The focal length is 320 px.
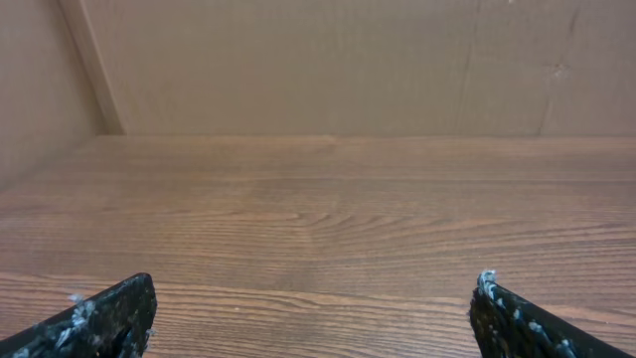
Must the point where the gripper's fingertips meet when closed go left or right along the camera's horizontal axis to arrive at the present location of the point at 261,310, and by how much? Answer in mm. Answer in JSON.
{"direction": "left", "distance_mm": 50}

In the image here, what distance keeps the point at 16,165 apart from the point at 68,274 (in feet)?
1.065

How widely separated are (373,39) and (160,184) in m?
0.412

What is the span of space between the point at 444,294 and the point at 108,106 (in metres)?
0.700

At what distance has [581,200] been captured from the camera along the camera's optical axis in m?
0.405

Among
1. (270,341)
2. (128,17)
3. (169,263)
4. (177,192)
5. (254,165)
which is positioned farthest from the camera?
(128,17)

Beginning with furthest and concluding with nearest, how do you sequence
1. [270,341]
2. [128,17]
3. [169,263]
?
[128,17] > [169,263] > [270,341]

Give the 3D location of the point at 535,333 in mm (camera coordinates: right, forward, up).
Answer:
(47, 70, -34)

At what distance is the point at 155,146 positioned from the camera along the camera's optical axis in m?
0.616

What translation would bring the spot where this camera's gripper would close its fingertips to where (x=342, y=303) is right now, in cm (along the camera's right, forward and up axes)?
(2.2, 19.4, -7.8)

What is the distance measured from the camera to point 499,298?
0.273ft

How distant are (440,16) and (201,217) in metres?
0.469

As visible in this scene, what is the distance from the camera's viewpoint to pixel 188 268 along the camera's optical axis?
0.336m

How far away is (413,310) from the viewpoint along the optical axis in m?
0.280

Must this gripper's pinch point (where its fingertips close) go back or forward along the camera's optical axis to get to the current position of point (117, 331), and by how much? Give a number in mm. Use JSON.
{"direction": "back", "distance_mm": 17}

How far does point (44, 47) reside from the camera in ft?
1.866

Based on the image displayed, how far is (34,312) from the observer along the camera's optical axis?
0.297 m

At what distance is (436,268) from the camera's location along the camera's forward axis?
1.050 ft

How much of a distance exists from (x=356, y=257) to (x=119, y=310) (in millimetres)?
279

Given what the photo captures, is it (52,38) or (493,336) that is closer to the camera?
(493,336)

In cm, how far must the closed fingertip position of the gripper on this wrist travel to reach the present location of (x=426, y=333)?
20.9

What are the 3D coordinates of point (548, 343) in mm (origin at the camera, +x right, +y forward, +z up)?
(47, 66, -34)

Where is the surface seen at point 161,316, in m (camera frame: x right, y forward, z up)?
(-0.140, 0.286, -0.122)

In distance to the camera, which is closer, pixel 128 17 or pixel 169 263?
pixel 169 263

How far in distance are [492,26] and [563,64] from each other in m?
0.137

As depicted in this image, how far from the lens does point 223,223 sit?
1.310ft

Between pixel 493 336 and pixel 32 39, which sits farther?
pixel 32 39
